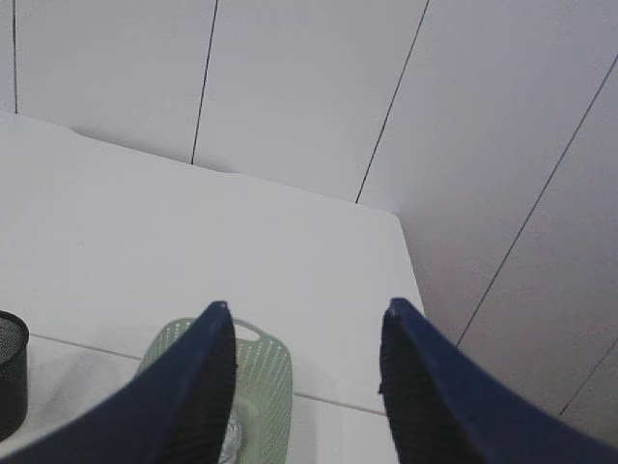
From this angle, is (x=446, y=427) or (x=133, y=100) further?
(x=133, y=100)

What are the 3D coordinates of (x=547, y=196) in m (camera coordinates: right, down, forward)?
(0.522, -0.036, 1.051)

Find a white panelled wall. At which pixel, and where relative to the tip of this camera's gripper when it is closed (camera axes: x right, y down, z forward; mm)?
(289, 87), offset (-44, -286, 864)

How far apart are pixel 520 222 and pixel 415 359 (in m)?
1.102

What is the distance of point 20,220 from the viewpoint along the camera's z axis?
76.6cm

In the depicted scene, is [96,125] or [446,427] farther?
[96,125]

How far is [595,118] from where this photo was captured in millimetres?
956

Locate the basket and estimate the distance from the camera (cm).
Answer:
(271,388), 54.9 cm

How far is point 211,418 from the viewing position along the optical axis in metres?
0.093

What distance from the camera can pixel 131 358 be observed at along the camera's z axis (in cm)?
58.8

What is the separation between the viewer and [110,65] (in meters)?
0.993

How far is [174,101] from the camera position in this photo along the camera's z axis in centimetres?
102.1

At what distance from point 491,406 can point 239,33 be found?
37.85 inches

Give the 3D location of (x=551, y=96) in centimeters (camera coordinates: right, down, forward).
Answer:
(47.7, -23.1, 94.5)

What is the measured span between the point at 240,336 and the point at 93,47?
73.6 centimetres

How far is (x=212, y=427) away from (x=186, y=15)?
37.97 inches

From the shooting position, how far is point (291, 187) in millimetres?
1109

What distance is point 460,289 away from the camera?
1.198 meters
